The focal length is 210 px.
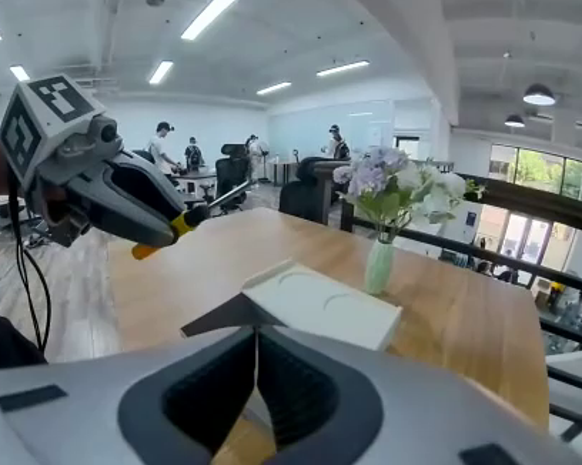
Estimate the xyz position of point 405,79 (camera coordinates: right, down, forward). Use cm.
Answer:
(253.5, -314.9, 375.0)

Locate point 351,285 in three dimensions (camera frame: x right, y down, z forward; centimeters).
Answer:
(14.9, 13.0, 52.1)

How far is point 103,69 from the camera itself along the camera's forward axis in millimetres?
2706

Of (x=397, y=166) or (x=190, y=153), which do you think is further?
(x=190, y=153)

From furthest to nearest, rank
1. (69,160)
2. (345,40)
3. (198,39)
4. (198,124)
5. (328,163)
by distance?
1. (198,124)
2. (345,40)
3. (198,39)
4. (328,163)
5. (69,160)

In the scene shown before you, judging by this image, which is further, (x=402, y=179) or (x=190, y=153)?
(x=190, y=153)

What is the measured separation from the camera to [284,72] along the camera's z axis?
14.815 feet

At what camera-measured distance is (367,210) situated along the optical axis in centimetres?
44.0

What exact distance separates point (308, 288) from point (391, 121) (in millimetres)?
5048

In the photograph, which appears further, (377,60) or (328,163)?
(377,60)

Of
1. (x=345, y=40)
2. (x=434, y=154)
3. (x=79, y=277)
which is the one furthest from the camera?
(x=434, y=154)

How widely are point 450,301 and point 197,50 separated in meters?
5.162

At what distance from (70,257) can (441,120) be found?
674.9cm

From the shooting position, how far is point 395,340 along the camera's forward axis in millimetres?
364

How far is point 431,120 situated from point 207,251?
5.102 metres

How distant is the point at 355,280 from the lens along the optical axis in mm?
547

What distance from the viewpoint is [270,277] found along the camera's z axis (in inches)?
16.55

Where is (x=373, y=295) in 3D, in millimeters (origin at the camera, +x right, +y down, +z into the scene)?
(191, 146, 486)

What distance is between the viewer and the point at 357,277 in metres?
0.558

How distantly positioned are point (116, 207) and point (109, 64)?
17.874ft

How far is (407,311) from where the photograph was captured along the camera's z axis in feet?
1.425

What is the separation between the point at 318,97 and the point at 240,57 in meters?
2.150

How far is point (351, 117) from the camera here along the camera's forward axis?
4625 mm
